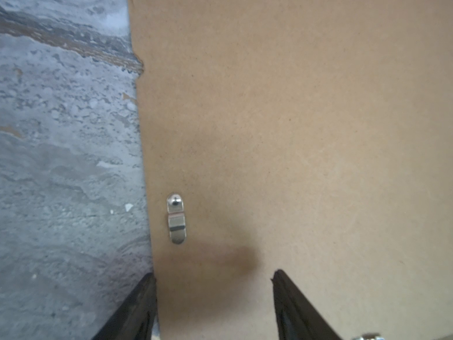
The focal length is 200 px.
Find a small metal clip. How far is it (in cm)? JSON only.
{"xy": [174, 203], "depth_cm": 9.9}
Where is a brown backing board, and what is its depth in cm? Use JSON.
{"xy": [320, 103], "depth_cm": 11.2}
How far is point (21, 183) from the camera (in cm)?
8.5
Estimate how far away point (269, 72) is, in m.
0.11
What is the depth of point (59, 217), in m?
0.09
